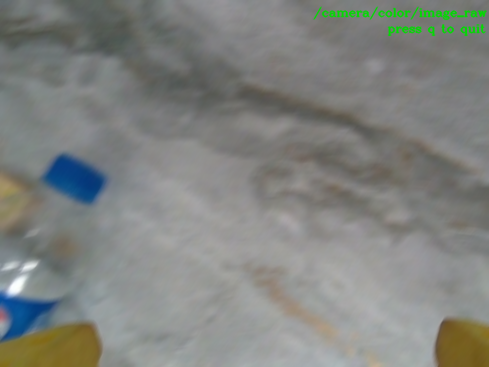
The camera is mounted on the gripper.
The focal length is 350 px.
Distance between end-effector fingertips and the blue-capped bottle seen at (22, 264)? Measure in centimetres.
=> 19.0 centimeters
